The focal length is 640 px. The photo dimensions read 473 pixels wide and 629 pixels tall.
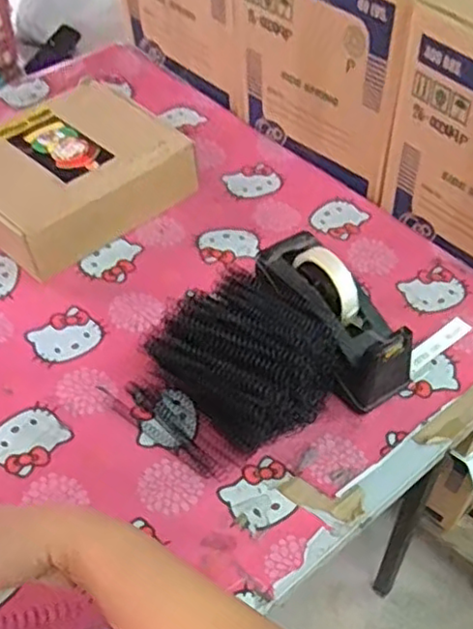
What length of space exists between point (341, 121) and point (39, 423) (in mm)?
577

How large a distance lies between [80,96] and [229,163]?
21.7 cm

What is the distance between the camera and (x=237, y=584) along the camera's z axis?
57.1cm

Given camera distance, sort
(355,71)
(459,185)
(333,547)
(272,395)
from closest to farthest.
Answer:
(333,547)
(272,395)
(459,185)
(355,71)

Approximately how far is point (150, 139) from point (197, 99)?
285 mm

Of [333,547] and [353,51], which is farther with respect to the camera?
[353,51]

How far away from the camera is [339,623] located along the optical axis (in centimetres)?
118.6

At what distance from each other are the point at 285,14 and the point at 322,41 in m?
0.065

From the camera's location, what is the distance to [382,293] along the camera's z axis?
833 mm

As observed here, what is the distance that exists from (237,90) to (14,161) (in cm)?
35.5

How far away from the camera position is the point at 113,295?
859 millimetres

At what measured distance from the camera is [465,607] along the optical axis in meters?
1.214

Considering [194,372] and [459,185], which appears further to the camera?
[459,185]

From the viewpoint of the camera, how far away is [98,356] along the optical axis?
2.581 feet

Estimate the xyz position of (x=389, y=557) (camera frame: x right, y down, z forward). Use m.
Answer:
(0.291, 0.460, 1.130)

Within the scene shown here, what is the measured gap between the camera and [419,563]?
1277 mm

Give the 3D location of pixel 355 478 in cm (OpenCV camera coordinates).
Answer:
(12.5, 17.3, 64.5)

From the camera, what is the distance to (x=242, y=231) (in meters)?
0.925

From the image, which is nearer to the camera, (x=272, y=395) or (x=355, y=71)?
(x=272, y=395)

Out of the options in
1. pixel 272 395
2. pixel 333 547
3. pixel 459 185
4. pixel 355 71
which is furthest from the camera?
pixel 355 71

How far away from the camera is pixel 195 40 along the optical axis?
1138 mm

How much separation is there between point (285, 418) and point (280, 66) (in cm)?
54.2

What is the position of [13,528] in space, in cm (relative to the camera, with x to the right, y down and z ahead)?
(-13.0, 12.7, 37.2)
